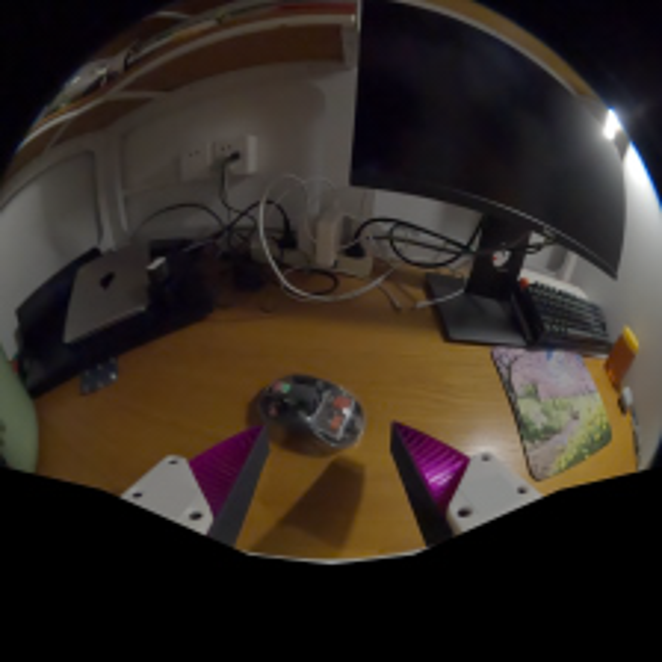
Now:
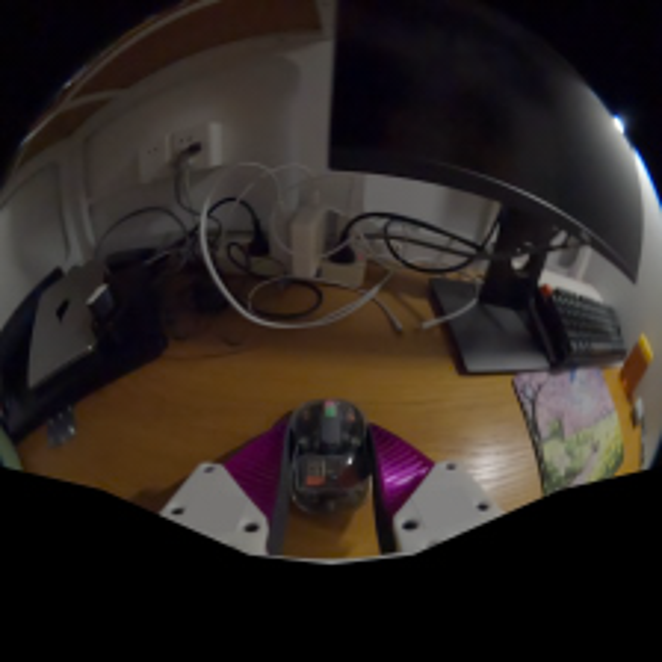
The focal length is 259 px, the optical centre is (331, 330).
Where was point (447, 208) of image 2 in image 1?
[442, 219]
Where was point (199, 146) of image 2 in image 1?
[238, 154]
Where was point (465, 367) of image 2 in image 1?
[449, 336]
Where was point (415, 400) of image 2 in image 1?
[408, 354]
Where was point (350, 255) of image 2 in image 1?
[361, 251]
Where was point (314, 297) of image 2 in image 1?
[332, 282]
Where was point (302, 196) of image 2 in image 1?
[324, 203]
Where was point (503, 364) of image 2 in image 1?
[482, 337]
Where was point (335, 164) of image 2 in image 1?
[354, 182]
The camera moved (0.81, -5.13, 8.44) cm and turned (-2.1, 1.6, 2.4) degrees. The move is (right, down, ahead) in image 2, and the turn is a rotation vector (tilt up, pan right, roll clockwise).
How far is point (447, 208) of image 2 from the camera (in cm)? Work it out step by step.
In image 1: (442, 219)
Lens distortion: too large to triangulate
Estimated depth: about 40.4 cm
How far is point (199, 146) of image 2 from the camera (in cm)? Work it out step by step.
In image 1: (238, 154)
Lens distortion: too large to triangulate
Estimated depth: about 29.3 cm
